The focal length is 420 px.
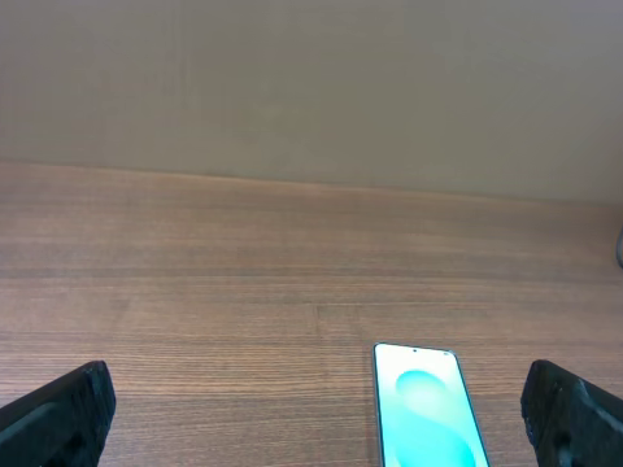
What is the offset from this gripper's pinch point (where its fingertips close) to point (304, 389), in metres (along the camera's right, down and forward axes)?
(-0.006, 0.080, 0.211)

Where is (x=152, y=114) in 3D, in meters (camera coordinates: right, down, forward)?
(-0.212, -0.158, 0.565)

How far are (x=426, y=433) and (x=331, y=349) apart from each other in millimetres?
97

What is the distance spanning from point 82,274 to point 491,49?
570 mm

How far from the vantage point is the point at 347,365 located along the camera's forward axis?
332mm

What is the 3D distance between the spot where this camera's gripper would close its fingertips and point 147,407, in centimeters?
22.9

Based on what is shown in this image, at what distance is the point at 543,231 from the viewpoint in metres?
0.590

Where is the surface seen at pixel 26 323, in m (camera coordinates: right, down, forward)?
(-0.222, 0.070, 0.330)

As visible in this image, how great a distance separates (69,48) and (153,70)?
9.8 cm

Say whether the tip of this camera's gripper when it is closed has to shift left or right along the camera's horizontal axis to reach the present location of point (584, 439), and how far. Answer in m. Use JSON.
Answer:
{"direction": "right", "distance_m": 0.048}

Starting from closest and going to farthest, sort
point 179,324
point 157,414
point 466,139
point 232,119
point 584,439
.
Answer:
point 584,439 → point 157,414 → point 179,324 → point 232,119 → point 466,139

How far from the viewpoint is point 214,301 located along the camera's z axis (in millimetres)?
378

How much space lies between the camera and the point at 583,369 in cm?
35.6

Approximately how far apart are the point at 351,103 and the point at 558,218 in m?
0.364

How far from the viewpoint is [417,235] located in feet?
1.744

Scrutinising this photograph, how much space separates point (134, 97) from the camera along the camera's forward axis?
21.72 inches

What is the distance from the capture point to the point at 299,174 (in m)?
0.634

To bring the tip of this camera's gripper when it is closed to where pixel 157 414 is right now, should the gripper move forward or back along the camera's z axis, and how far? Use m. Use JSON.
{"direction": "forward", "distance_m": 0.180}

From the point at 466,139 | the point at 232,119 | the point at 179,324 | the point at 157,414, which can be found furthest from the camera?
the point at 466,139

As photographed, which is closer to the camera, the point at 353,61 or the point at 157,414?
the point at 157,414

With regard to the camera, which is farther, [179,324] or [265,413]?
[179,324]

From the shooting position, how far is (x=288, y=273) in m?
0.429

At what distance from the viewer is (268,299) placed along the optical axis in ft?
1.281

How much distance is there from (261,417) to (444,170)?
49.9cm

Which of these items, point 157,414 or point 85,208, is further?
point 85,208

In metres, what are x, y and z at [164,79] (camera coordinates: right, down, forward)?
(-0.190, -0.198, 0.544)

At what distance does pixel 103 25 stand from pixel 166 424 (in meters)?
0.468
